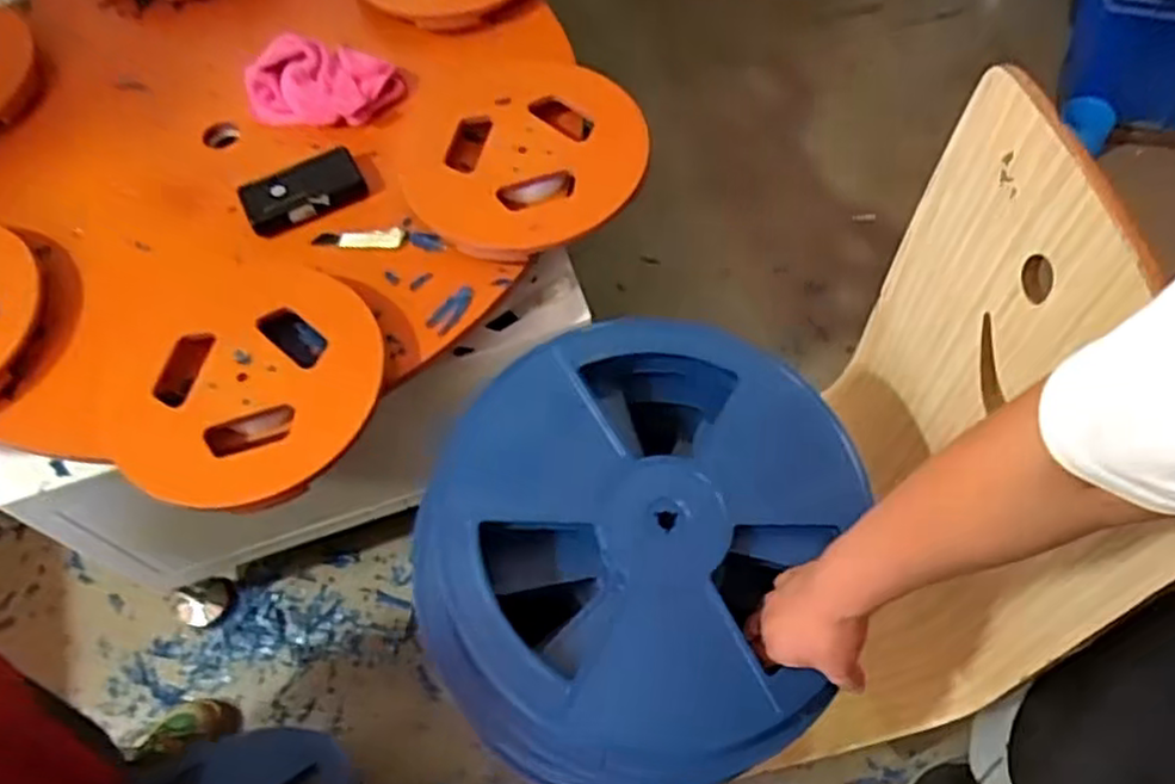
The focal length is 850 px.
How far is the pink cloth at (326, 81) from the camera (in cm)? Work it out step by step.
Edge pixels: (244, 78), (406, 84)
Actual size ≈ 19.6 cm
Apparent size = √((406 − 244)² + (84 − 78)²) = 162 px
Distance = focal length × actual size ÷ apparent size = 850 × 19.6 ÷ 162 = 102.8 cm
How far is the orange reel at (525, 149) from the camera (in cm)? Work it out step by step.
Edge pixels: (393, 160), (649, 160)
Actual size ≈ 29.6 cm
Apparent size = 649 − 393 = 256 px
Distance = focal length × actual size ÷ apparent size = 850 × 29.6 ÷ 256 = 98.3 cm
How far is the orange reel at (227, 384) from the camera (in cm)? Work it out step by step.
Edge pixels: (103, 390), (382, 388)
Actual size ≈ 28.3 cm
Apparent size = √((382 − 103)² + (390 − 388)²) = 279 px
Distance = focal length × actual size ÷ apparent size = 850 × 28.3 ÷ 279 = 86.2 cm
